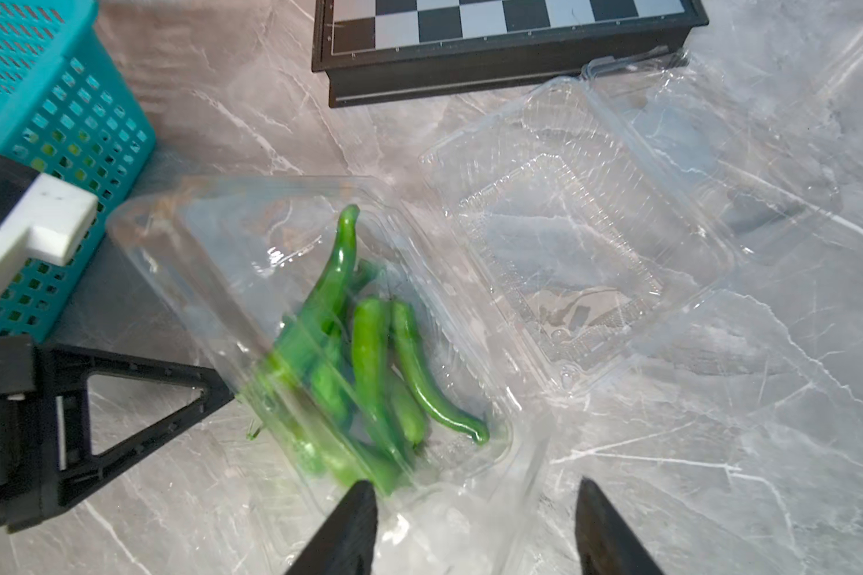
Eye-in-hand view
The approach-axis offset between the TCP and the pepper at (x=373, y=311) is 13.8 cm.
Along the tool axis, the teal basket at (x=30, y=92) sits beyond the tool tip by 18.5 cm.
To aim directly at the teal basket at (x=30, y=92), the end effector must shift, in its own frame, up.
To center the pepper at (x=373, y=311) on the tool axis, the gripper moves 6.3 cm to the left and 3.1 cm down.
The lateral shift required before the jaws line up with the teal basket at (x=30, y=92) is 26.4 cm to the left.
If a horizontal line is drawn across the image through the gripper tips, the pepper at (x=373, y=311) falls above it.
